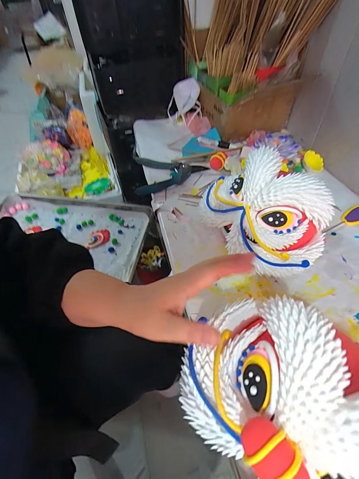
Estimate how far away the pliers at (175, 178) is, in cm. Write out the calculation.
Edge pixels: (134, 159), (208, 169)
True size across the view ≈ 17.9 cm
Size in the image = sqrt((208 - 134)^2 + (169 - 159)^2) = 75 px
Focal length ≈ 260 px
Depth = focal length * true size / size in the image = 260 * 17.9 / 75 = 62.1 cm
